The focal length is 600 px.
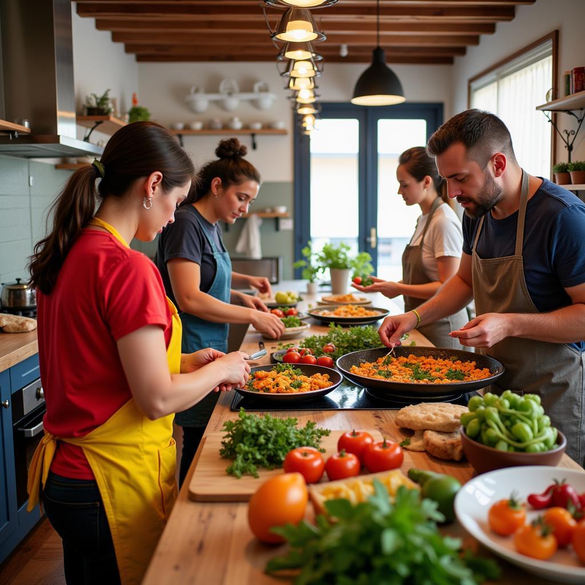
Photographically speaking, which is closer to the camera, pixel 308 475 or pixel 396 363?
pixel 308 475

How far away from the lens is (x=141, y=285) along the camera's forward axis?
4.21ft

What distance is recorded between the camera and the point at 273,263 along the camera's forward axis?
661 centimetres

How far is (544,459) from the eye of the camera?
46.1 inches

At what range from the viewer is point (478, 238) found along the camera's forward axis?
217 cm

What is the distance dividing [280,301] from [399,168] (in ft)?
3.66

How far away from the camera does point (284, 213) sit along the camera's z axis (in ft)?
22.6

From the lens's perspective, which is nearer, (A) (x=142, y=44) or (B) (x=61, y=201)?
(B) (x=61, y=201)

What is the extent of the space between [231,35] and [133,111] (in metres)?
1.21

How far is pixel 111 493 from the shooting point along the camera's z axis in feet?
4.62

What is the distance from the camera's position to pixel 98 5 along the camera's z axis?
5.03 m

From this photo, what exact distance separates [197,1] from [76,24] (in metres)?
1.07

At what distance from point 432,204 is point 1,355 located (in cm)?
226

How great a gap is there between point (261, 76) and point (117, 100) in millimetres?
1691

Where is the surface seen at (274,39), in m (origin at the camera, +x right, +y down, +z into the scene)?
(-0.07, -1.04, 2.48)

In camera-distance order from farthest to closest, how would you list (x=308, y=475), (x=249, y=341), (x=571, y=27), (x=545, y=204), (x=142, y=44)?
(x=142, y=44) > (x=571, y=27) > (x=249, y=341) > (x=545, y=204) > (x=308, y=475)

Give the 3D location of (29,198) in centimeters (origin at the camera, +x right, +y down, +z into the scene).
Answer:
(-176, -63, 405)

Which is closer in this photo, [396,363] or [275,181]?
[396,363]

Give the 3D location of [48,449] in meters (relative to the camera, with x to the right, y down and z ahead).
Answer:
(-0.58, 0.37, 1.43)

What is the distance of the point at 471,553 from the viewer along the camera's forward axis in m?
0.91

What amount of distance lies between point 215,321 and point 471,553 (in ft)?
5.67

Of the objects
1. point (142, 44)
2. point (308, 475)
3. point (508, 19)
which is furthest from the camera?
point (142, 44)

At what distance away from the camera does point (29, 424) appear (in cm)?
286
